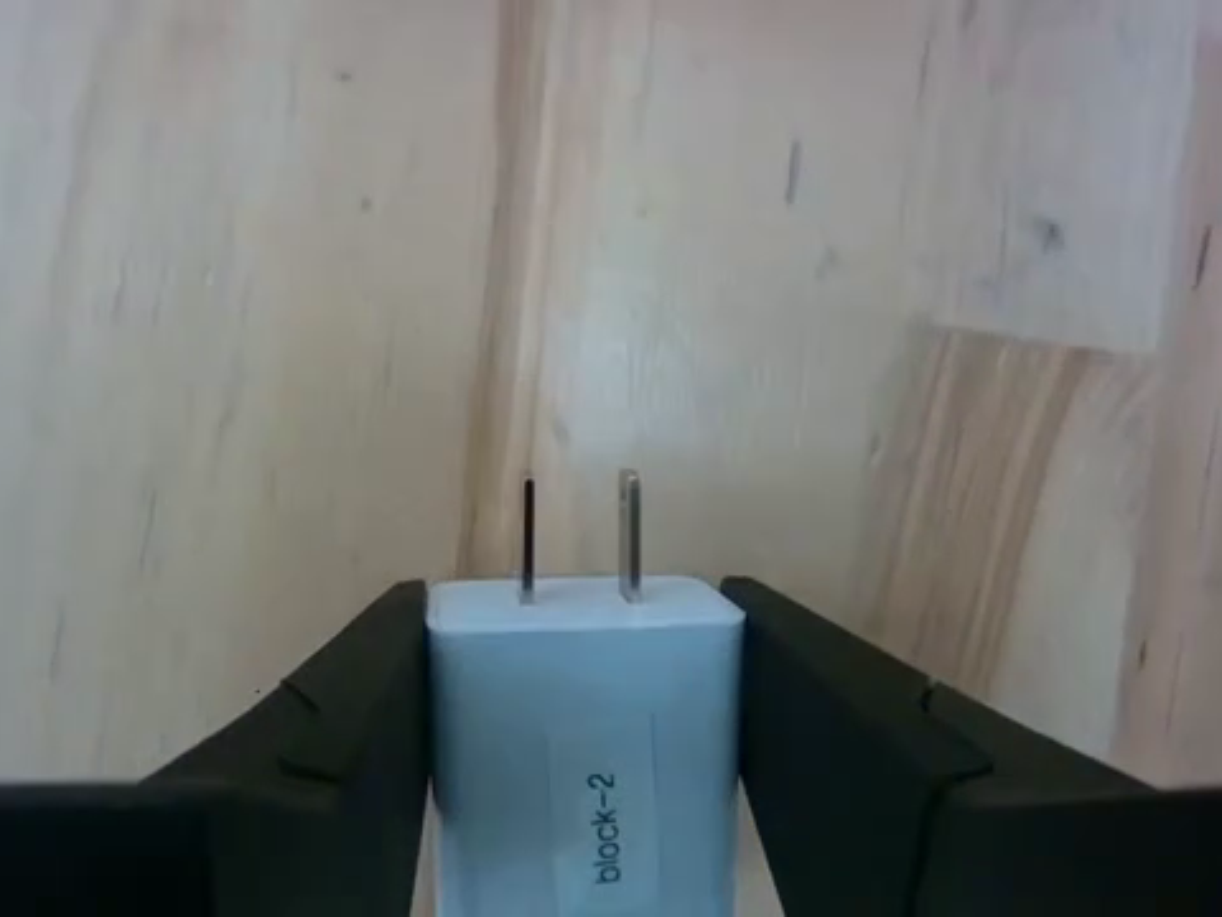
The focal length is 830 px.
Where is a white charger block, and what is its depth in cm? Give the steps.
Position in the image: (586, 683)
Edge pixels: (436, 746), (734, 746)
Size in the image = 734 - 436 = 298 px
True size ~ 3.2 cm
Depth = focal length * true size / size in the image = 830 * 3.2 / 298 = 8.9 cm
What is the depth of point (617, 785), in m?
0.09
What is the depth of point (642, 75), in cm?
11.0
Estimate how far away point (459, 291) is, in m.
0.11
